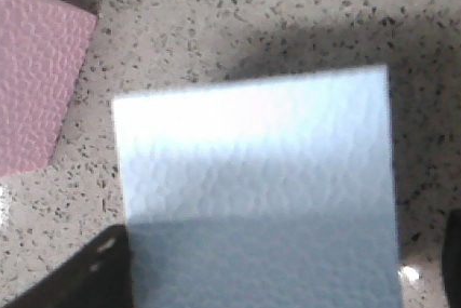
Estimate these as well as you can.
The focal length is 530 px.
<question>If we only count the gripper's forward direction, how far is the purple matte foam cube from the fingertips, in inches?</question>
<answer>2in</answer>
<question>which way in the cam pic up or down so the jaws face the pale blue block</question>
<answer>up</answer>
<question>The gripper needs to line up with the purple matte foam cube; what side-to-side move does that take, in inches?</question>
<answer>left by 3in</answer>
